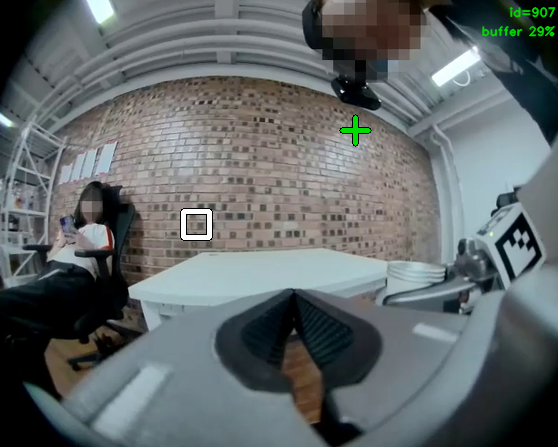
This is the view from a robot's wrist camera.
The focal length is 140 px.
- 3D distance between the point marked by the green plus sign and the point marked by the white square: 156.8 cm.
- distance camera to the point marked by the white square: 75.5 cm.
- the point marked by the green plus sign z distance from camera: 105.9 cm.
